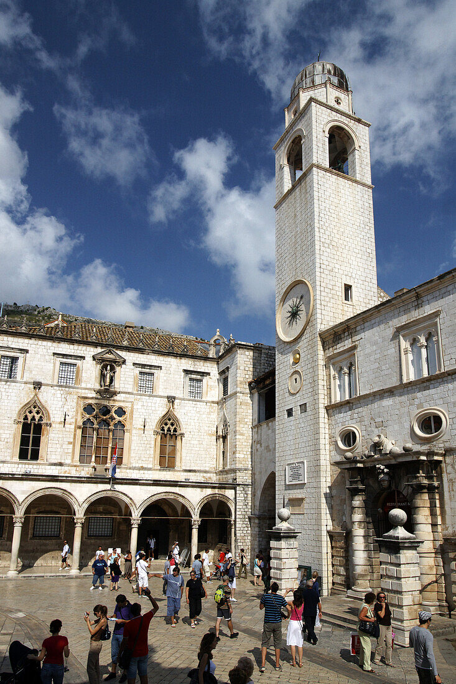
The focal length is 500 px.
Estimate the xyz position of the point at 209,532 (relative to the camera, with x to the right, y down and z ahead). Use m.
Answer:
(-1.20, 12.23, 32.25)

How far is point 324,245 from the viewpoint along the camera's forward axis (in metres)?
23.1

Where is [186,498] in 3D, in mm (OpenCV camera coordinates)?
(-2327, 8867, 28500)

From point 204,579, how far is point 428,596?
38.9ft

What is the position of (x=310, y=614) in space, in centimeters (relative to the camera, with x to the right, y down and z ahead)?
(196, 651, 1201)

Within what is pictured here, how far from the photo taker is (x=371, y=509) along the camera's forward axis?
58.8 ft

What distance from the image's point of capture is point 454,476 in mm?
14828

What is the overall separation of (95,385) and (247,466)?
10.4 metres

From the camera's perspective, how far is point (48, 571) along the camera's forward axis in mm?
26641

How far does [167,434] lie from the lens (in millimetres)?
31656

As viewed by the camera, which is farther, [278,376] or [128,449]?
[128,449]

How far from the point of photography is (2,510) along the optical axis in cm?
2828

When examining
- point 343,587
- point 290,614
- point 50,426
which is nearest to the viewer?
point 290,614

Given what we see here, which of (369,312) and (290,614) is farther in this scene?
(369,312)

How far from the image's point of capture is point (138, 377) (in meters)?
32.1

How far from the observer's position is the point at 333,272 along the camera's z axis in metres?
23.0

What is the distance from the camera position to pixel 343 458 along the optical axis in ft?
64.5

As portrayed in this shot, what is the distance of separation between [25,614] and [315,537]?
421 inches

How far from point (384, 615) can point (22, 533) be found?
23.9 metres

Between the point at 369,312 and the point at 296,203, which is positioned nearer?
the point at 369,312

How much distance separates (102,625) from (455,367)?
12.1 metres

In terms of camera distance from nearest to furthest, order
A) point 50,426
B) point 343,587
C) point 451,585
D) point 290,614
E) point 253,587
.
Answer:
point 290,614
point 451,585
point 343,587
point 253,587
point 50,426

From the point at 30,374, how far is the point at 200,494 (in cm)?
1206
